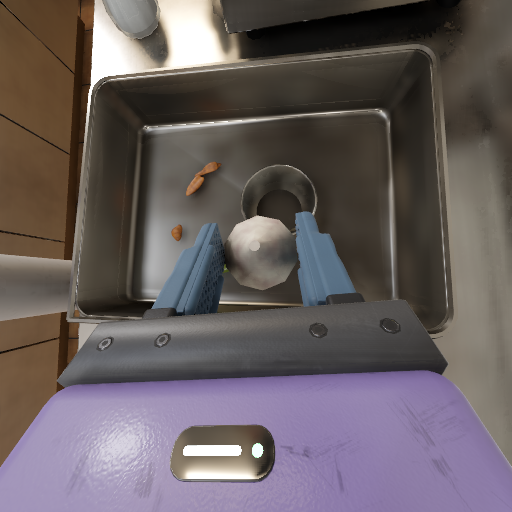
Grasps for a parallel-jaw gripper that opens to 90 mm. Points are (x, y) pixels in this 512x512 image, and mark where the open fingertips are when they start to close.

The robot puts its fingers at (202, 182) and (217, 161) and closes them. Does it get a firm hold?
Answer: No

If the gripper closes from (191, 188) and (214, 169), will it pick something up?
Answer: No

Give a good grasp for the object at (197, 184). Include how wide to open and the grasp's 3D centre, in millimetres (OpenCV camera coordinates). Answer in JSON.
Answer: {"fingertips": [[193, 169], [213, 188]], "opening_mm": 38, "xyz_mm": [-68, -99, 292]}

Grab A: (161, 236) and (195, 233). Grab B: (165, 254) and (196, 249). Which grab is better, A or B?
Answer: A

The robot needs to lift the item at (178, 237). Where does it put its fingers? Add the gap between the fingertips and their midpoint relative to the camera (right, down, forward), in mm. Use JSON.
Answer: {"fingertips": [[165, 234], [191, 231]], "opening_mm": 35, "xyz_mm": [-98, -29, 289]}

